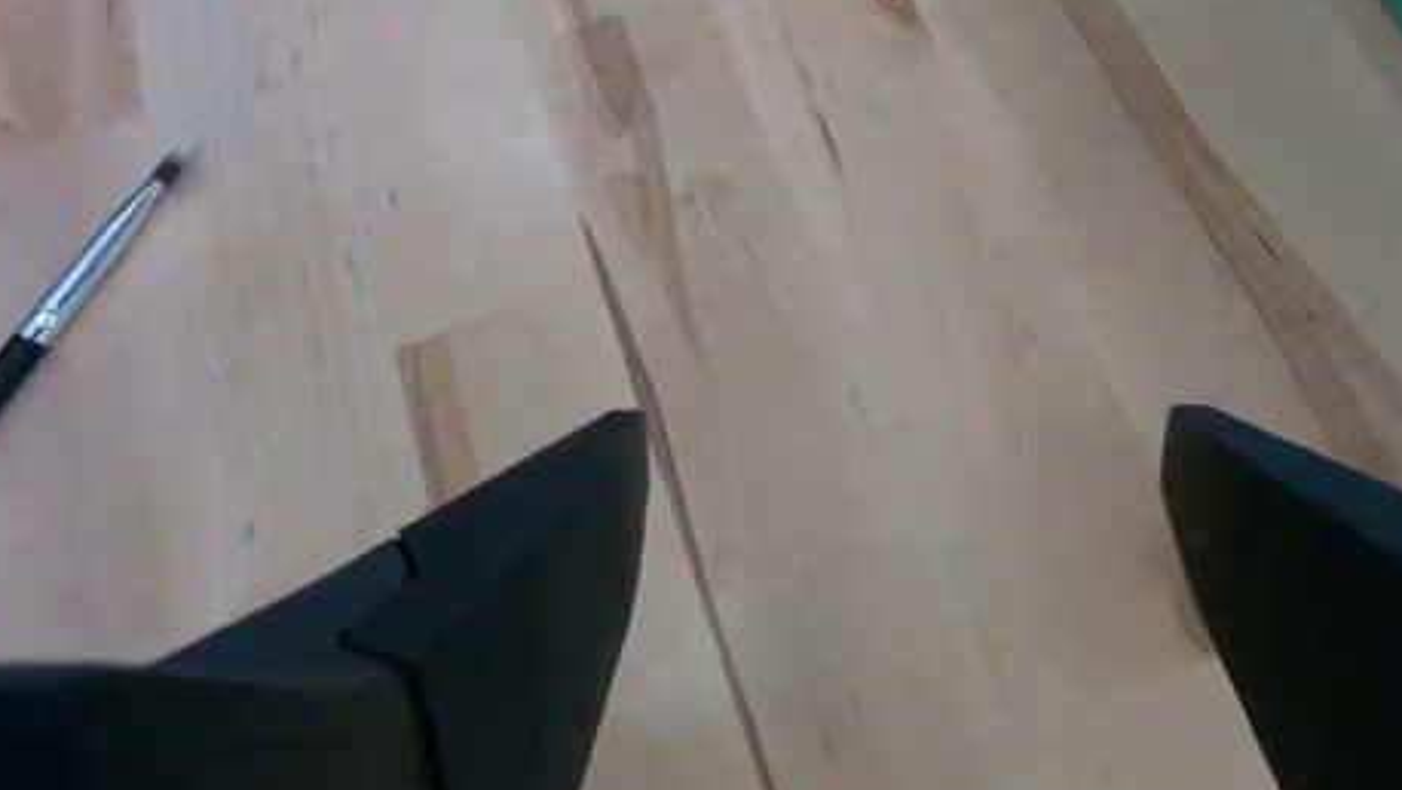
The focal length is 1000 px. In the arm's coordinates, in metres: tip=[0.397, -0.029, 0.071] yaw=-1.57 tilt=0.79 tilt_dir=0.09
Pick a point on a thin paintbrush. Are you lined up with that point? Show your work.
Thin paintbrush: at (56, 310)
Where the gripper would land, going straight down: (930, 572)
Gap right in the image ≈ -0.180 m
Gap up in the image ≈ 0.052 m
Image right, in the arm's axes = (cos(yaw), sin(yaw)) = (cos(-1.57), sin(-1.57)) = (0.001, -1.000)
Image up, in the arm's axes = (-sin(yaw), cos(yaw)) = (1.000, 0.001)
Move = gap right × image right + gap up × image up = -0.180 × (0.001, -1.000) + 0.052 × (1.000, 0.001) = (0.052, 0.180) m
Target = tip + move = (0.397, -0.029) + (0.052, 0.180) = (0.449, 0.151) m
Length of the move = √(0.052² + 0.180²) = 0.187 m
Lined up (within 0.02 m)? 0.187 ≥ 0.02, so no
